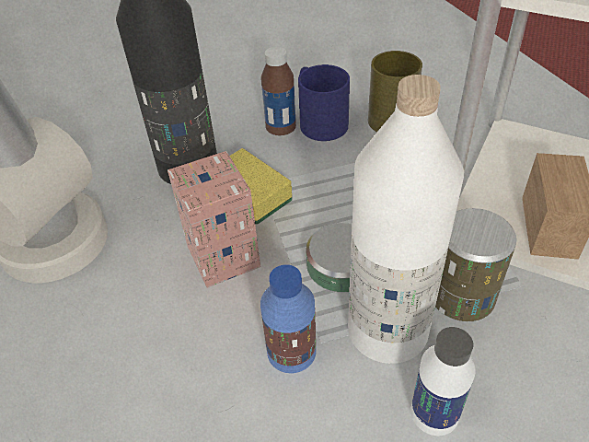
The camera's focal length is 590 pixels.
The bottle near x=401, y=226 has a depth from the camera of forty-seven centimetres.
Pixel x=531, y=180 has a depth from the camera of seventy-two centimetres.
The box near x=216, y=217 has a depth from the camera of sixty-three centimetres.
Pixel x=317, y=425 has a depth from the camera of fifty-eight centimetres.
The mug near x=324, y=107 has a depth from the camera of eighty-four centimetres.
Pixel x=135, y=168 has a depth from the camera of eighty-six centimetres.
